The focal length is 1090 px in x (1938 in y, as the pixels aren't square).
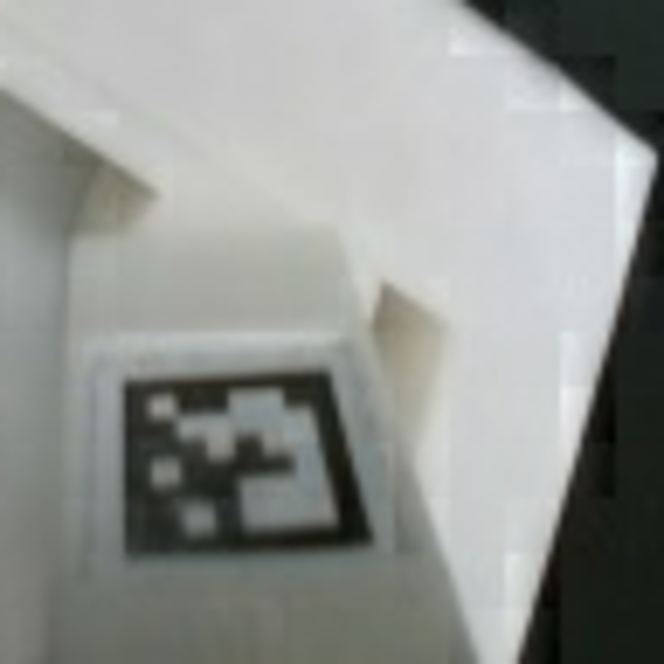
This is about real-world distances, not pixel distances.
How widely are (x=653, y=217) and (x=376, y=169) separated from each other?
6.3cm

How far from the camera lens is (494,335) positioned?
140mm

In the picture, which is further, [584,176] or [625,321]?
[625,321]

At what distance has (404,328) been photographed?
143 millimetres

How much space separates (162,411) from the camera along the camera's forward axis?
8.9cm

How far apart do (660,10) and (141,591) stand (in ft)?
0.391

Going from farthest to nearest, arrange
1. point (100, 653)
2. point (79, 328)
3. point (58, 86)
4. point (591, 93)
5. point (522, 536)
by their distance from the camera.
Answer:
point (591, 93), point (522, 536), point (58, 86), point (79, 328), point (100, 653)

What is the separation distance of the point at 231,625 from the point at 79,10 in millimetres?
59

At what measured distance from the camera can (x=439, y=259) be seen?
136mm

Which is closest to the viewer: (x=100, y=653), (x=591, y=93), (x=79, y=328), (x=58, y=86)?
(x=100, y=653)

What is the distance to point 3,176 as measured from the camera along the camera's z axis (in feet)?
0.493

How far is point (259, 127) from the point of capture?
0.127m

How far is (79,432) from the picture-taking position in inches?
3.38

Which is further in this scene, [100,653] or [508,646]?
[508,646]

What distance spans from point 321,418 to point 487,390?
55 millimetres

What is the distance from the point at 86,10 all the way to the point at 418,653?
0.210 ft

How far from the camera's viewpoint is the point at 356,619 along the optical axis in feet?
0.253

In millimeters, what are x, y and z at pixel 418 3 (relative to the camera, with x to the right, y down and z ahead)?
(10, -22, 129)

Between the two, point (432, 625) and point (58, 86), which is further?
point (58, 86)

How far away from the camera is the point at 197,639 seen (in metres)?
0.074

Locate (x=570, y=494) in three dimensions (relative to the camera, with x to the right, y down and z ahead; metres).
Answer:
(0.038, 0.014, 0.183)

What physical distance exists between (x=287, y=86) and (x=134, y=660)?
0.204ft

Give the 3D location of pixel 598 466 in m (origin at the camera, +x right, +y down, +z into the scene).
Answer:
(0.042, 0.012, 0.183)
